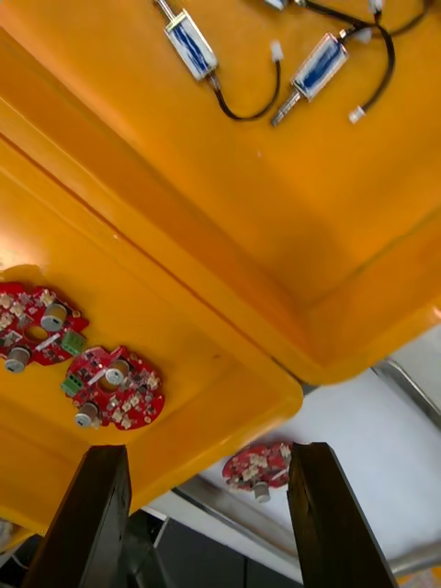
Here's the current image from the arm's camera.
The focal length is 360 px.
Q1. From the camera's point of view, which is nearer: point (389,470) or point (278,131)?
A1. Point (278,131).

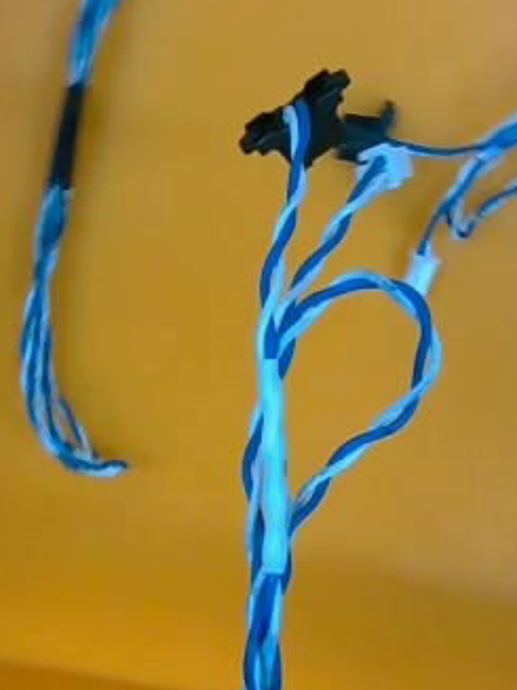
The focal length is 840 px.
Q2. From the camera's point of view, which is nearer: point (250,604) or point (446,20)?
A2. Point (446,20).

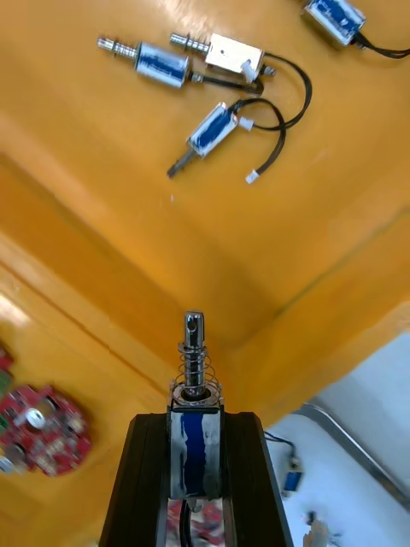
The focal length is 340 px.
Q3. From the camera's point of view, which is nearer: point (174,37) or point (59,187)?
A3. Point (174,37).

